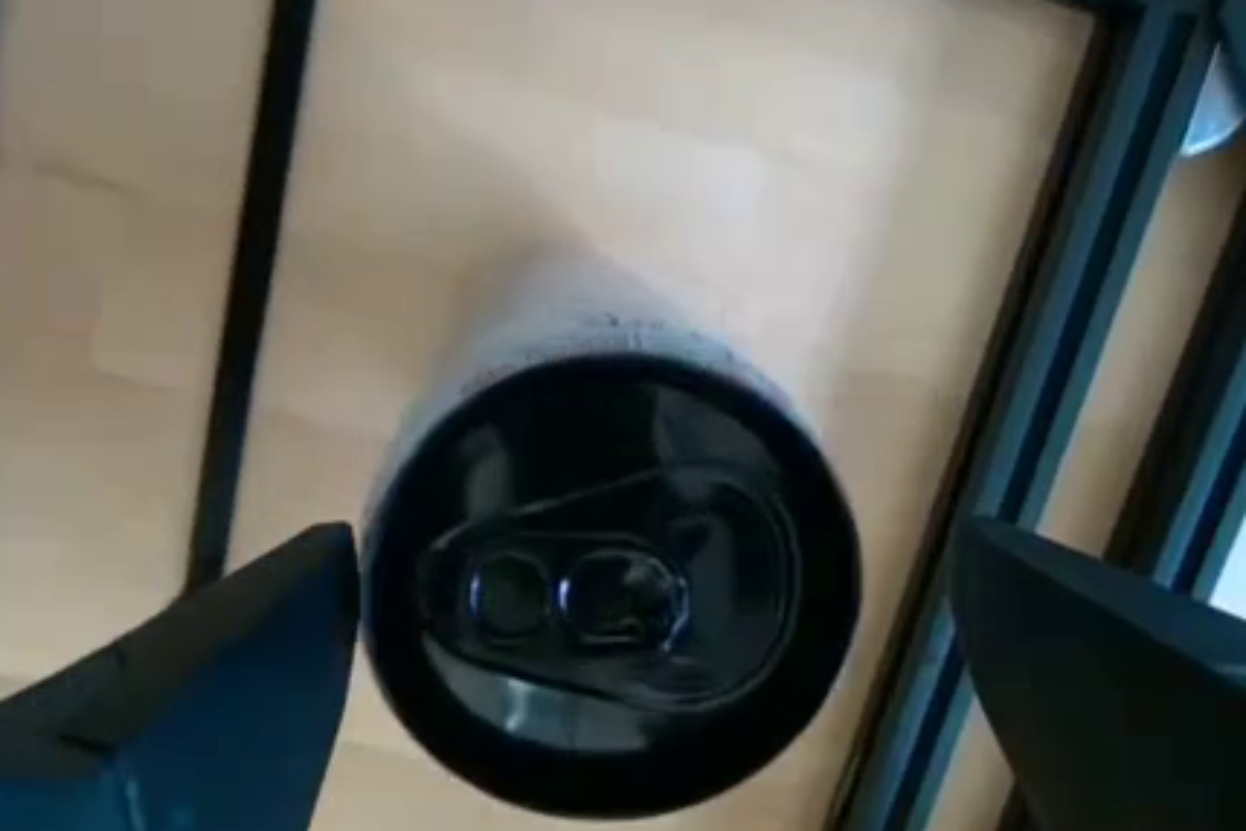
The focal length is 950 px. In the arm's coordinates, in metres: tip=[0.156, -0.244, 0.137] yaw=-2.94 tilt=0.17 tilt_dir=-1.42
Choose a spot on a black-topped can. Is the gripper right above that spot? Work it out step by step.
Black-topped can: pixel (614, 536)
Where the gripper would land: (655, 581)
Error right in the picture ≈ -0.004 m
Error up in the picture ≈ 0.008 m
Picture right, in the arm's axes = (cos(yaw), sin(yaw)) = (cos(-2.94), sin(-2.94)) = (-0.980, -0.200)
Picture up, in the arm's axes = (-sin(yaw), cos(yaw)) = (0.200, -0.980)
Move = error right × picture right + error up × picture up = -0.004 × (-0.980, -0.200) + 0.008 × (0.200, -0.980) = (0.006, -0.007) m
Goal = tip + move = (0.156, -0.244) + (0.006, -0.007) = (0.162, -0.251) m
Length of the move = √(0.006² + (-0.007)²) = 0.009 m
Lined up (within 0.02 m)? 0.009 < 0.02, so yes
